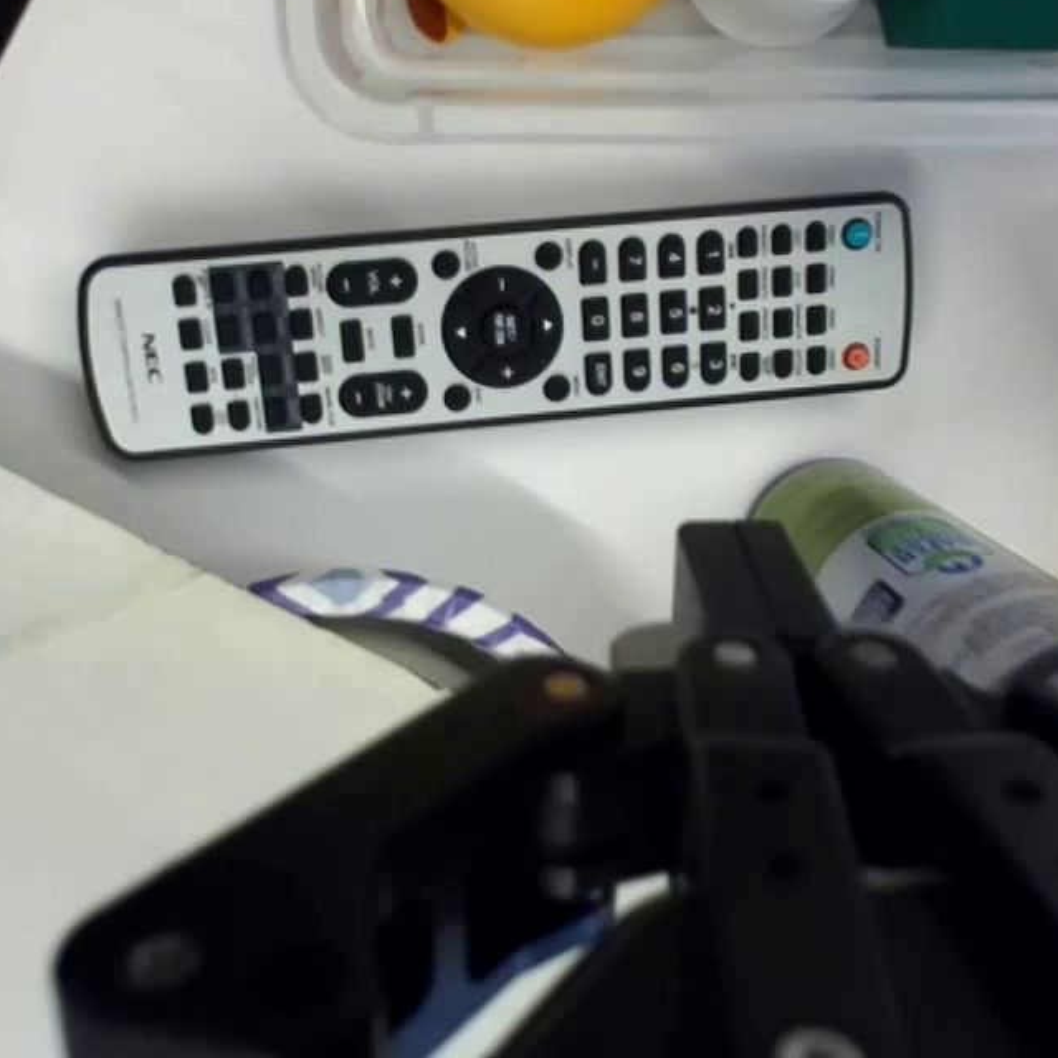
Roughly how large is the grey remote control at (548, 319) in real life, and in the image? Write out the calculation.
Physical size ≈ 21.4 cm
Edge pixels: (82, 361), (909, 288)
Size in the image = √((909 − 82)² + (361 − 288)²) = 830 px
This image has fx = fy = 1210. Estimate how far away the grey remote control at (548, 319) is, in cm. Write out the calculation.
Distance from the camera = focal length × physical size ÷ size in the image = 1210 × 21.4 ÷ 830 = 31.2 cm
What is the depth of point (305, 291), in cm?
29.9
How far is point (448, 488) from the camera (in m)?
0.331
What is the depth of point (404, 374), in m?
0.307
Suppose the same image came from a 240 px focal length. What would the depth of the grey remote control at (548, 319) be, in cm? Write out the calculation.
Distance from the camera = focal length × physical size ÷ size in the image = 240 × 21.4 ÷ 830 = 6.2 cm
